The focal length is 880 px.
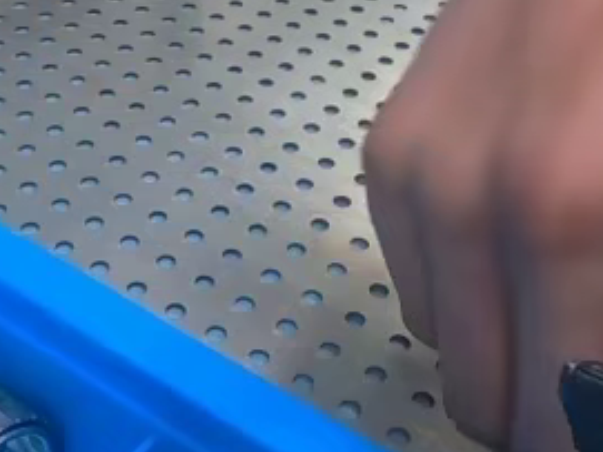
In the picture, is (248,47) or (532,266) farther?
(248,47)

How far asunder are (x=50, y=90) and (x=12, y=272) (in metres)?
0.164

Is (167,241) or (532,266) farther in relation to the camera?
(167,241)

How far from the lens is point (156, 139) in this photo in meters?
0.313

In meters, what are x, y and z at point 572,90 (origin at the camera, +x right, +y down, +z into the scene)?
(0.043, -0.021, 0.150)

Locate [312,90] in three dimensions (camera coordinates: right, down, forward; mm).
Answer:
(3, -52, 346)

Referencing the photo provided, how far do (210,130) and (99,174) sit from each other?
1.83 inches

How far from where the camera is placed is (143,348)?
0.171 m

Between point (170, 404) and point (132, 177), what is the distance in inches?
5.63

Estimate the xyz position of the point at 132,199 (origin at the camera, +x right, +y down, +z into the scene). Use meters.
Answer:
(-0.057, -0.009, 0.287)

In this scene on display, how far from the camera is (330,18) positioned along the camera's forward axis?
0.388 m

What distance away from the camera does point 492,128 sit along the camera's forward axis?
0.157 metres

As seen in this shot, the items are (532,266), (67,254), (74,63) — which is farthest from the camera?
(74,63)

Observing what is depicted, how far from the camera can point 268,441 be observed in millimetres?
158

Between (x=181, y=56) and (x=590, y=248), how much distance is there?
9.50 inches

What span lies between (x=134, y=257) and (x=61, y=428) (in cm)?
8.5

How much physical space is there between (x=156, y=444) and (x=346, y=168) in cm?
15.9

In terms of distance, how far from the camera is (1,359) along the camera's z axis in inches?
7.55

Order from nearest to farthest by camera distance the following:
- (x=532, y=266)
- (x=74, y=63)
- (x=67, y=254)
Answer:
(x=532, y=266), (x=67, y=254), (x=74, y=63)

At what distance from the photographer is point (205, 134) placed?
1.047ft

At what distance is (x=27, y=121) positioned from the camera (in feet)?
1.031

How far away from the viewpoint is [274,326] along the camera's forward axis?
0.251 meters
